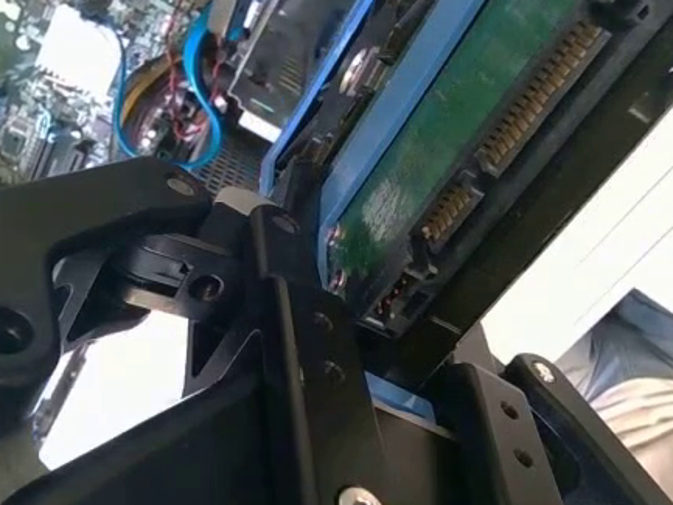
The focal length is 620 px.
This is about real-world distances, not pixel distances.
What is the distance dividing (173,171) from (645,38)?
0.078 metres

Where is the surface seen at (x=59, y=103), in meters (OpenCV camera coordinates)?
(-0.180, -0.097, 0.392)

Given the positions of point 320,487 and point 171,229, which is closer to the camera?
point 320,487

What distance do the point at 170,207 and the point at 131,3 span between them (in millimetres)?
310

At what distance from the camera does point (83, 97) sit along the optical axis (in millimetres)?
390

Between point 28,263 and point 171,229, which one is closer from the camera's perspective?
point 28,263

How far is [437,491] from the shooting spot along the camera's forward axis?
0.286 ft

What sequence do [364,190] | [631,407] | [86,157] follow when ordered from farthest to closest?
[631,407] → [86,157] → [364,190]

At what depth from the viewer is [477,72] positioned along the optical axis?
102mm

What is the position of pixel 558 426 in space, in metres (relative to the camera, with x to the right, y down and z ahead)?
(0.039, 0.031, 0.110)

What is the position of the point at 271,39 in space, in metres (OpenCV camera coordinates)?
(-0.026, -0.086, 0.244)

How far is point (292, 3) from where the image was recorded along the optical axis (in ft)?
0.784

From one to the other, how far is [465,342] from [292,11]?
0.171m

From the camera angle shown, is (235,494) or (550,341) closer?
(235,494)

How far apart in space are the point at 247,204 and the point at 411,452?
60mm

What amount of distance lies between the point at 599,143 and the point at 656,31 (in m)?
0.016

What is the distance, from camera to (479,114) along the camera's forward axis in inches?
3.81

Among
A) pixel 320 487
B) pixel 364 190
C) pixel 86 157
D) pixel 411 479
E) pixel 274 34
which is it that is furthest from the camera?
pixel 86 157

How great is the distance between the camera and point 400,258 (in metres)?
0.105

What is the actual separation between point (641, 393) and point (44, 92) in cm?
81.4

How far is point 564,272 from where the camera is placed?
0.496 metres

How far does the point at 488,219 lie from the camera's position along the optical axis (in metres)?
0.096

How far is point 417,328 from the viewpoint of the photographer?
10.7cm
